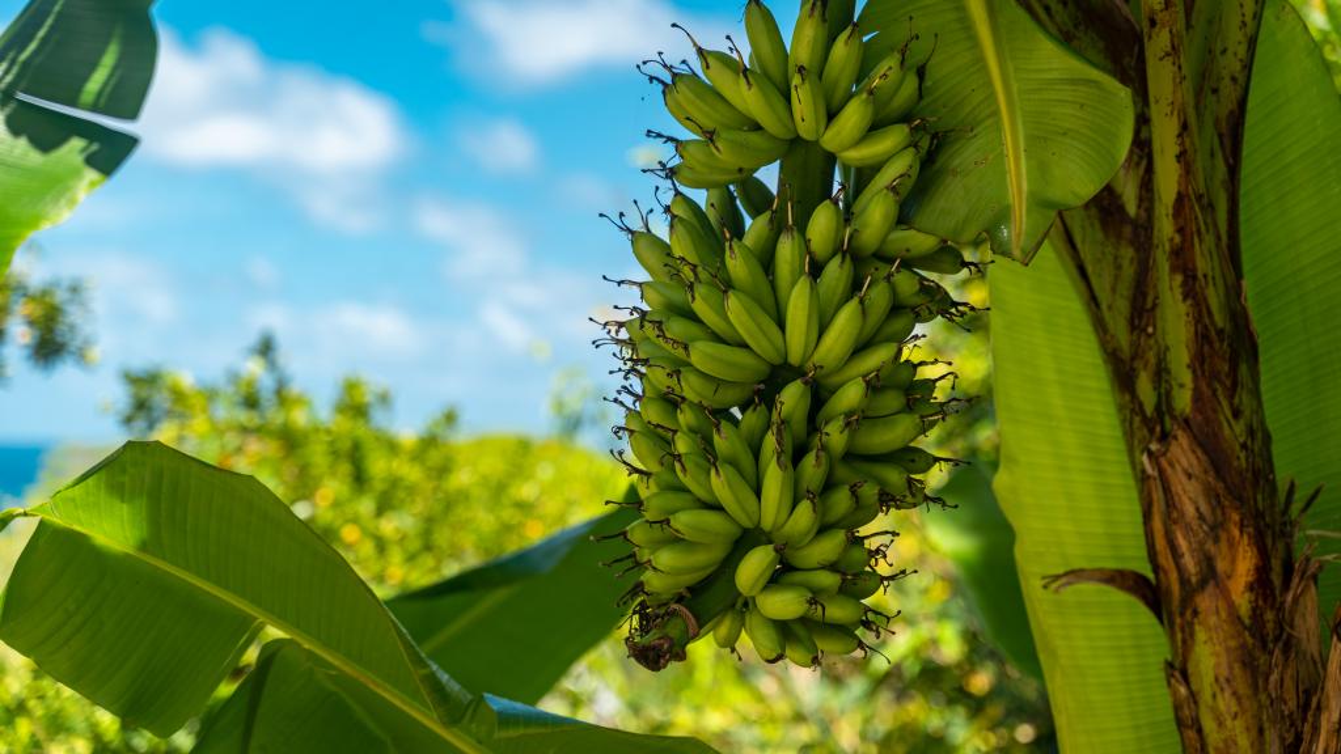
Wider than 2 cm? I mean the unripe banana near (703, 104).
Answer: yes
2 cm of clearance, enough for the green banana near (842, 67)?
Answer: no
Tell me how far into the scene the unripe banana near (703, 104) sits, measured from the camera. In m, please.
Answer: 1.486 m
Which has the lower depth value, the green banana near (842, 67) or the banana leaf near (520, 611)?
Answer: the green banana
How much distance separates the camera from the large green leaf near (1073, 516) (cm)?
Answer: 180.2 cm
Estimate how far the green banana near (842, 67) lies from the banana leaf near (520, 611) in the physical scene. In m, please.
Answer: 0.987 m
